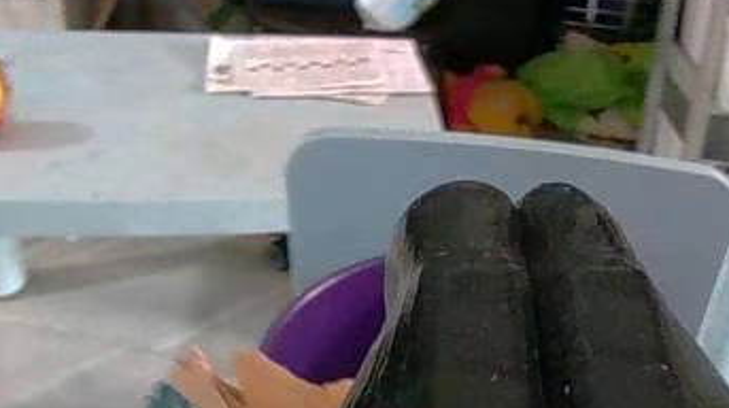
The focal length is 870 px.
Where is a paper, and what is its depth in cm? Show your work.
Position in the image: (362, 71)
Opposite edges: (206, 64), (425, 72)
Size in pixels = √((425 − 206)² + (72 − 64)²) = 219 px
Actual size ≈ 30.6 cm
Depth = focal length × actual size ÷ size in pixels = 870 × 30.6 ÷ 219 = 121.6 cm
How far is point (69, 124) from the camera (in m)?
1.025
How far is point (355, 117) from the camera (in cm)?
109.2
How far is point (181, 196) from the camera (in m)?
0.905
